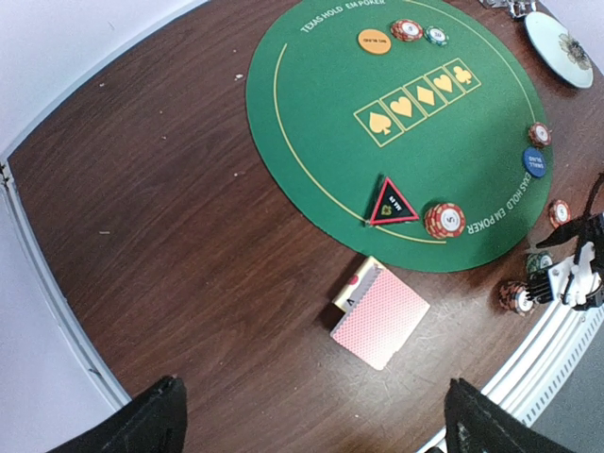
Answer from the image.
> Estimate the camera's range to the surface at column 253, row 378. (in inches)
About 12.9in
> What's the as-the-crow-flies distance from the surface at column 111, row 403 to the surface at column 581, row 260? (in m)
About 0.601m
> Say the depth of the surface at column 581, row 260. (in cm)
About 25.8cm
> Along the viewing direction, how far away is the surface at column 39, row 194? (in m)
About 0.336m
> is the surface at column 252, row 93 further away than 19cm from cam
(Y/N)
Y
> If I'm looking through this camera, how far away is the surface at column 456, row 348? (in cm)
About 35.0cm
